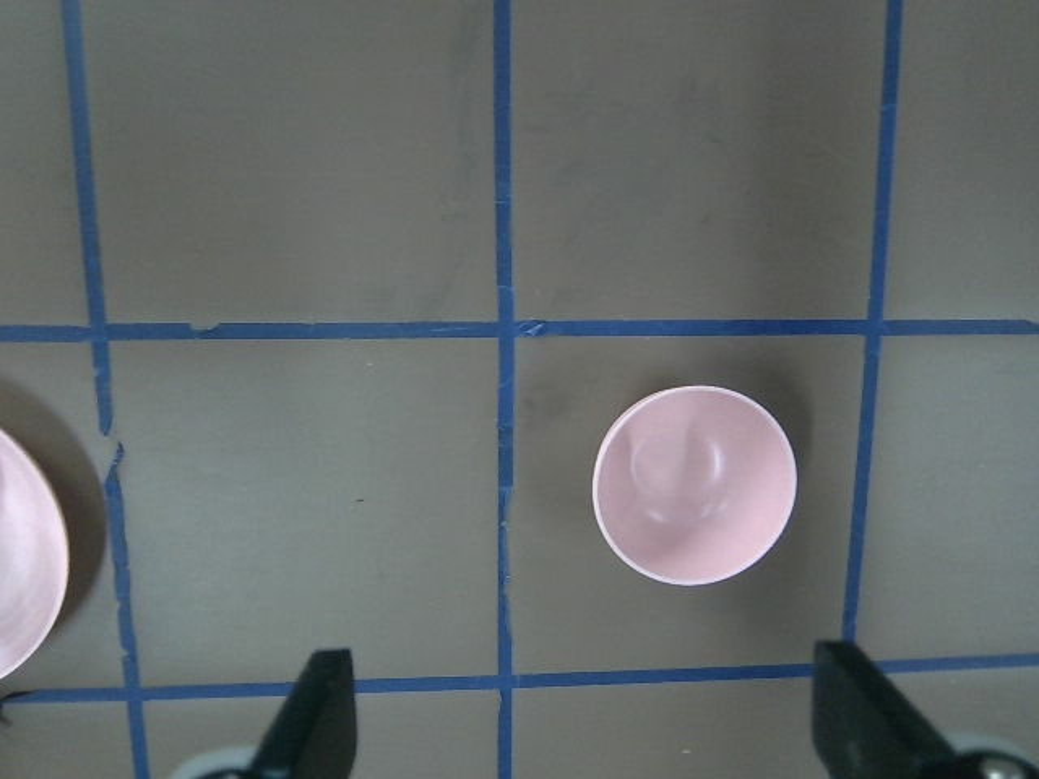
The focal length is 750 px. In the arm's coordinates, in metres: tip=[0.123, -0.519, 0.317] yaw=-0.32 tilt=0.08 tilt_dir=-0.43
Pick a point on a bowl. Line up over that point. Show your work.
Bowl: pixel (694, 482)
Where the gripper would land: (503, 428)
Offset right in the image ≈ 0.120 m
Offset up in the image ≈ -0.039 m
Image right, in the arm's axes = (cos(yaw), sin(yaw)) = (cos(-0.32), sin(-0.32)) = (0.949, -0.315)
Image up, in the arm's axes = (-sin(yaw), cos(yaw)) = (0.315, 0.949)
Move = offset right × image right + offset up × image up = 0.120 × (0.949, -0.315) + (-0.039) × (0.315, 0.949) = (0.102, -0.075) m
New position = tip + move = (0.123, -0.519) + (0.102, -0.075) = (0.225, -0.594) m
Length of the move = √(0.102² + (-0.075)²) = 0.127 m
Already lined up (within 0.02 m)? 0.127 ≥ 0.02, so no
